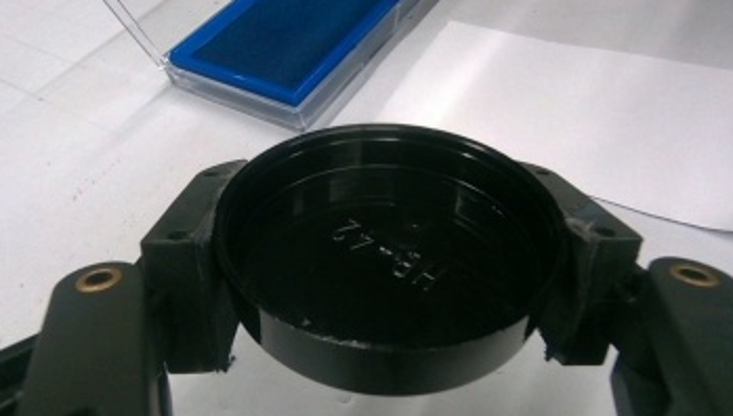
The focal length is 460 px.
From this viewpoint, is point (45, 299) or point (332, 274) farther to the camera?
point (45, 299)

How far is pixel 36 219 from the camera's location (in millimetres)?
189

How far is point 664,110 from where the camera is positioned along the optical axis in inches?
7.41

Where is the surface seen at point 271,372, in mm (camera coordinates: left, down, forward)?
(30, 51, 139)

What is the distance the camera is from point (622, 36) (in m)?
0.220

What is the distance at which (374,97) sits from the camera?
213 mm

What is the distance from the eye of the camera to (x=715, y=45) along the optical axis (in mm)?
209

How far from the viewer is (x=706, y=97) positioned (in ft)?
0.623

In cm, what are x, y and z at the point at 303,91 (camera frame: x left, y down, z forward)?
(2.8, -5.0, 19.8)

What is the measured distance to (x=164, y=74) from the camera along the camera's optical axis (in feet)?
0.801

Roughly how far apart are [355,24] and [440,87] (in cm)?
5.4

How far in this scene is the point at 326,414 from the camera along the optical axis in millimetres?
130

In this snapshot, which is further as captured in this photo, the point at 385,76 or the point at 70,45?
the point at 70,45

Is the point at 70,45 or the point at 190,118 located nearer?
the point at 190,118

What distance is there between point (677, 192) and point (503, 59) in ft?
0.315

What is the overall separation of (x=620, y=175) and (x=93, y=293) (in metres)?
0.172
